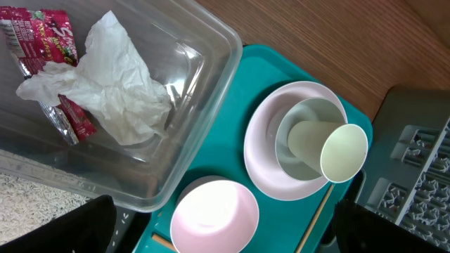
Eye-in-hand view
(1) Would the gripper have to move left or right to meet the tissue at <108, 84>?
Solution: In this image, the tissue at <108, 84> sits on the gripper's left.
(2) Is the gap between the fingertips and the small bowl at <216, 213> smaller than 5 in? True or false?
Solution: False.
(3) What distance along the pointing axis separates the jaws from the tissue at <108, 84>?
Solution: The remaining forward travel before the fingers are even with the tissue at <108, 84> is 163 mm.
